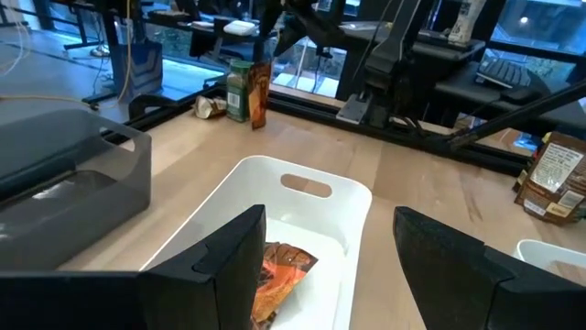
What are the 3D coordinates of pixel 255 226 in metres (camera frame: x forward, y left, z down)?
(0.087, 0.012, 0.017)

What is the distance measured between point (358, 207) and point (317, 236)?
0.064m

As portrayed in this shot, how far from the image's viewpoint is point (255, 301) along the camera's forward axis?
0.819 feet

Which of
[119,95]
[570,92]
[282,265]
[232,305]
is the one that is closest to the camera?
[232,305]

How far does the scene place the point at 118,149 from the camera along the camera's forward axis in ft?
1.160

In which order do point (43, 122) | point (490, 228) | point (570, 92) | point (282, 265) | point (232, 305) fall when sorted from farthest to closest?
point (570, 92) > point (490, 228) > point (43, 122) > point (282, 265) > point (232, 305)

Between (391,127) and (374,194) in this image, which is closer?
(374,194)

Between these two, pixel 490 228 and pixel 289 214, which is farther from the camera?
pixel 490 228

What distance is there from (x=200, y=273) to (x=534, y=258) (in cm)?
32.5

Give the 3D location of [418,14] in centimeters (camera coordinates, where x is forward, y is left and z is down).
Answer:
(51.2, -21.5, -26.8)

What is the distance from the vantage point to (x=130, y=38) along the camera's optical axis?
2392 mm

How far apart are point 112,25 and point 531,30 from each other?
12.527 feet

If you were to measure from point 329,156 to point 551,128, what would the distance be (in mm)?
600

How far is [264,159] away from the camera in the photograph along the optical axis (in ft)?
1.070

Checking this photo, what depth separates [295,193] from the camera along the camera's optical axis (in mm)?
339

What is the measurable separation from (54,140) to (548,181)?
66.8cm

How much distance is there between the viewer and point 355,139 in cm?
58.6

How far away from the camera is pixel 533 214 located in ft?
1.465

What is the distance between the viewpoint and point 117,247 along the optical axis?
0.296 metres

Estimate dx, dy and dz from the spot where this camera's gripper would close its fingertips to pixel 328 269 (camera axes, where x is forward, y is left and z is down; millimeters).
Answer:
(196, -23, 86)

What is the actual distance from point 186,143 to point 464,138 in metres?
0.499

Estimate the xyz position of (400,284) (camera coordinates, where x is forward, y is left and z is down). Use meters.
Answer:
(0.304, -0.108, 0.120)

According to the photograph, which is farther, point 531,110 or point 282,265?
point 531,110

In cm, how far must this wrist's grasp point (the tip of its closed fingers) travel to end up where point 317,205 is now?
23.1

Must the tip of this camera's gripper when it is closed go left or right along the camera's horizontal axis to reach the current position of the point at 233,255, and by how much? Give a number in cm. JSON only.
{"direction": "left", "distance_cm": 2.5}

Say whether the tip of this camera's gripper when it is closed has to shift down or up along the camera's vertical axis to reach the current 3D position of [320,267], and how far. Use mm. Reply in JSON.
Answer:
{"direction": "down", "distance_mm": 83}

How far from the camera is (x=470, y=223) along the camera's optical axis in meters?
0.407
